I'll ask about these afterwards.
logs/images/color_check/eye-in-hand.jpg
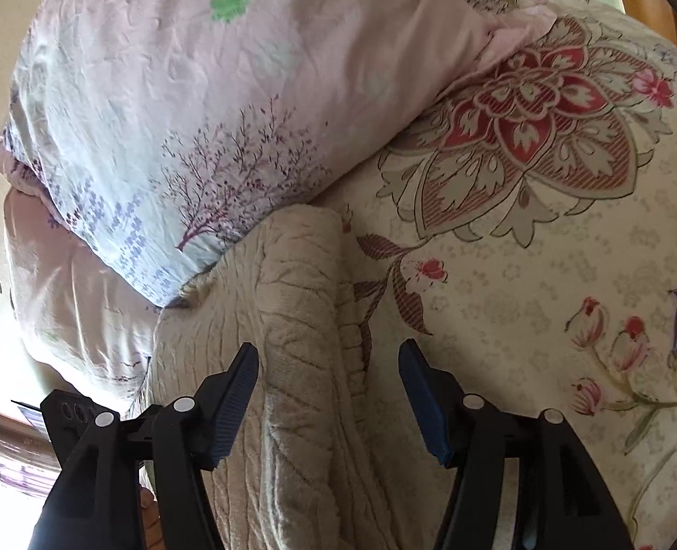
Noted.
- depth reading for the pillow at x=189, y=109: 13 cm.
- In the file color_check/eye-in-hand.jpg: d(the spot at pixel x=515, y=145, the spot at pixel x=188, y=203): 20 cm.
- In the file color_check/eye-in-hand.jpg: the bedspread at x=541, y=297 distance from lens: 9 cm.
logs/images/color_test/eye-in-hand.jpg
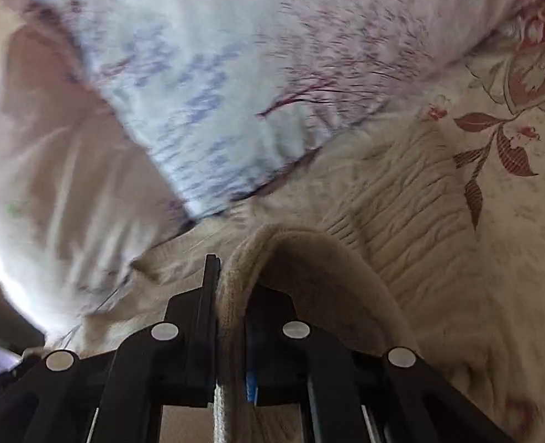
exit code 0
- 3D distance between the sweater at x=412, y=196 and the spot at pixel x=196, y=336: 14 cm.
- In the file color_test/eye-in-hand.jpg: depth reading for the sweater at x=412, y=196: 18 cm.
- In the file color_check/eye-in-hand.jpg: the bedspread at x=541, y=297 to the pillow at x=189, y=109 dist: 20 cm.
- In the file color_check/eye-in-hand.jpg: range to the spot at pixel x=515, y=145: 11 cm.
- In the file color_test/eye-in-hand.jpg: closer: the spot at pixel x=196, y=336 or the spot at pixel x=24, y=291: The spot at pixel x=196, y=336.
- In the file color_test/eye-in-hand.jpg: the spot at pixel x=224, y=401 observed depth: 9 cm.
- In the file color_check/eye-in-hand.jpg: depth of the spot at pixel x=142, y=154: 15 cm.
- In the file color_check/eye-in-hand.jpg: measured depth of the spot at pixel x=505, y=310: 10 cm.
